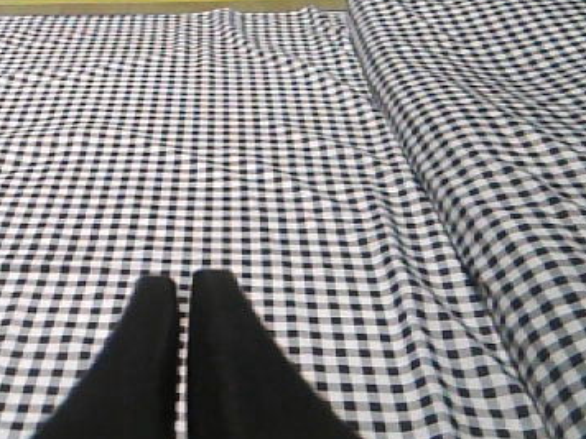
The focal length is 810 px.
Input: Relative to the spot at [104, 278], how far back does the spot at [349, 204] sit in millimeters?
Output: approximately 133 millimetres
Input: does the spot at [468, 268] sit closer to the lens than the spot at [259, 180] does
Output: yes
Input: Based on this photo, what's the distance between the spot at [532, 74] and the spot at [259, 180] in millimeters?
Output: approximately 405 millimetres
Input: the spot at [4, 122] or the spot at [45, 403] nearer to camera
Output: the spot at [45, 403]
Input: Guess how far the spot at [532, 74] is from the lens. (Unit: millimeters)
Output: approximately 1119 millimetres
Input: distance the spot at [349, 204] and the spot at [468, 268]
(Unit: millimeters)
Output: approximately 168 millimetres
